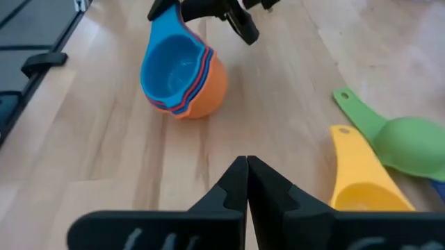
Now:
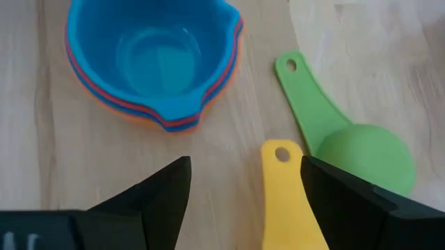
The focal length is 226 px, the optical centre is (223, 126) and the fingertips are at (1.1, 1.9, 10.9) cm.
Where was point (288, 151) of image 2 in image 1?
[347, 129]
